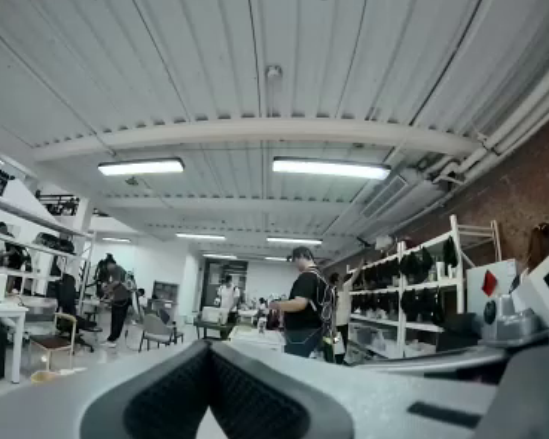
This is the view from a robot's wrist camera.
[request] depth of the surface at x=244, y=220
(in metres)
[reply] approximately 4.834 m
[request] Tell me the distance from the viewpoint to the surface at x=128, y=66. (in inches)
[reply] approximately 55.1 in
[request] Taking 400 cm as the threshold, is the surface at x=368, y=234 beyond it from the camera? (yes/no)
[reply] yes
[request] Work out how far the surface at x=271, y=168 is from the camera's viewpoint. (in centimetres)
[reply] approximately 311.9 cm
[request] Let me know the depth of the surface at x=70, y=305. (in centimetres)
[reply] approximately 207.3 cm
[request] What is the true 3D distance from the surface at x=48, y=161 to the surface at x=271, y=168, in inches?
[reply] approximately 139.6 in
